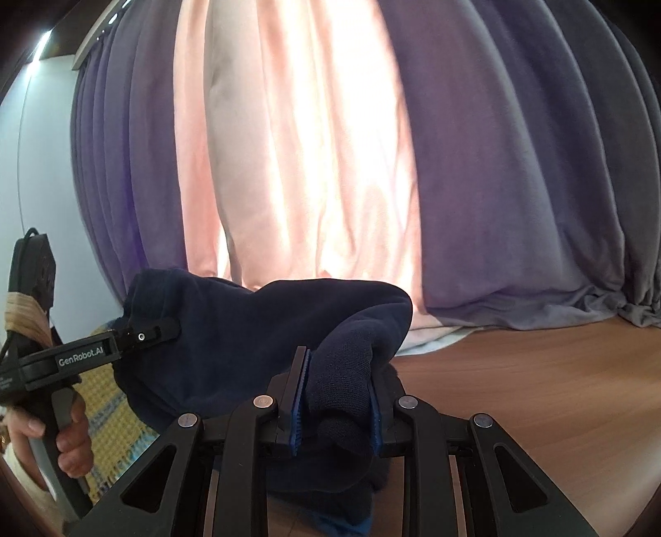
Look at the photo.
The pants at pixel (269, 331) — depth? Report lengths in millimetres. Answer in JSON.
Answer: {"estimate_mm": 153}
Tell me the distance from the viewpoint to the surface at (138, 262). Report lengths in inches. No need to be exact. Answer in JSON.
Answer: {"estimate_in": 21}
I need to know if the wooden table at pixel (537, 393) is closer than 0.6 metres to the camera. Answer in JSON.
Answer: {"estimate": true}
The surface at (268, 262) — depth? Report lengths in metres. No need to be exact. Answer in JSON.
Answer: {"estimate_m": 0.39}
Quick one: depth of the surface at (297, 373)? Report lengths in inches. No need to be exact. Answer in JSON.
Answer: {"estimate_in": 4}
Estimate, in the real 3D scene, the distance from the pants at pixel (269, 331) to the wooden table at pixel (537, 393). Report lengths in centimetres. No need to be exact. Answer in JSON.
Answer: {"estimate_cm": 39}
